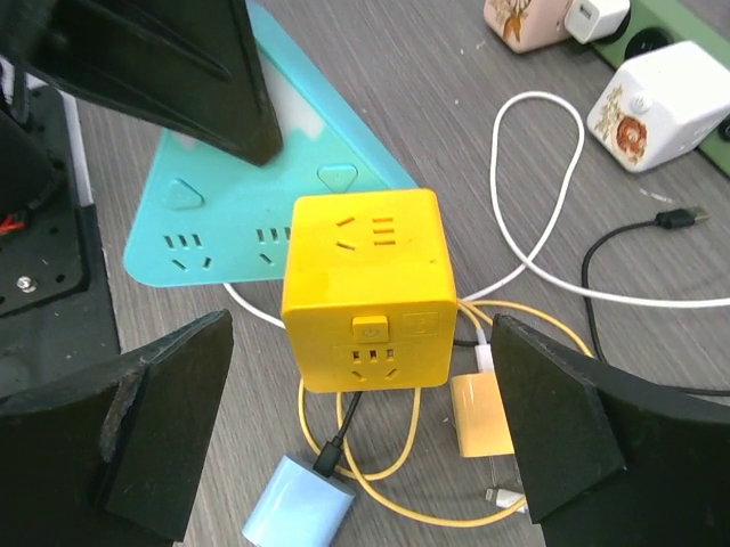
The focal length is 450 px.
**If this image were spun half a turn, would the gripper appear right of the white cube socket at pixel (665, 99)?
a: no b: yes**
b

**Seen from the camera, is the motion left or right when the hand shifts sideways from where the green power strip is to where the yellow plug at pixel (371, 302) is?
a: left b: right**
a

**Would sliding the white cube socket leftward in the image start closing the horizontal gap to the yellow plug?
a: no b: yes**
b

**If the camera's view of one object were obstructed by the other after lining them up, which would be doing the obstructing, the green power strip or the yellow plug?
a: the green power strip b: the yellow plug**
b

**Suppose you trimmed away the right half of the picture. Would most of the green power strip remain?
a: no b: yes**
a

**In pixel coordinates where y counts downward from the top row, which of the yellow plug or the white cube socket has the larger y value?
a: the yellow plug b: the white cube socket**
a

